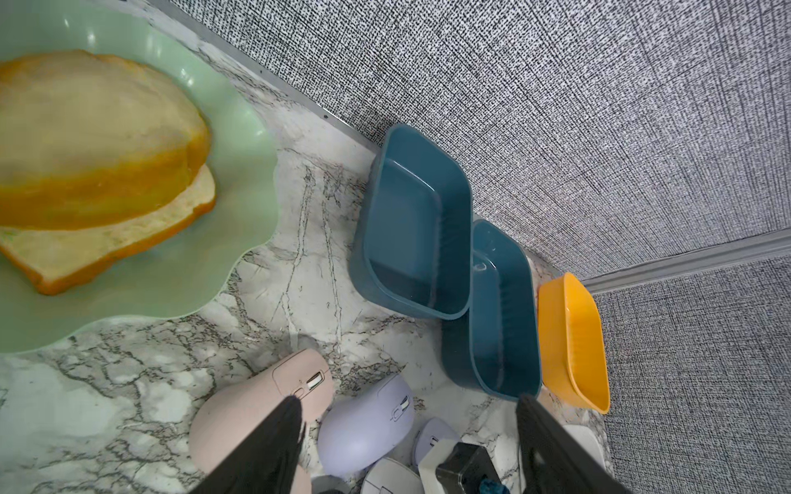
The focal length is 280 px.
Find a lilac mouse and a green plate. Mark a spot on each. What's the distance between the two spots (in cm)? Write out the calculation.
Lilac mouse: pixel (366, 424), depth ≈ 25.9 cm
Green plate: pixel (163, 282), depth ≈ 20.5 cm
Difference across the image ≈ 19.4 cm
Depth difference = 25.9 - 20.5 = 5.4 cm
Straight-line distance = √(difference across the image² + depth difference²) = √(19.4² + 5.4²) = 20.1 cm
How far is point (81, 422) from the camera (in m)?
0.177
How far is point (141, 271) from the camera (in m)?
0.208
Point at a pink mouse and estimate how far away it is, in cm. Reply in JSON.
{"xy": [235, 410], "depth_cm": 20.3}
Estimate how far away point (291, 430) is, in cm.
8.6
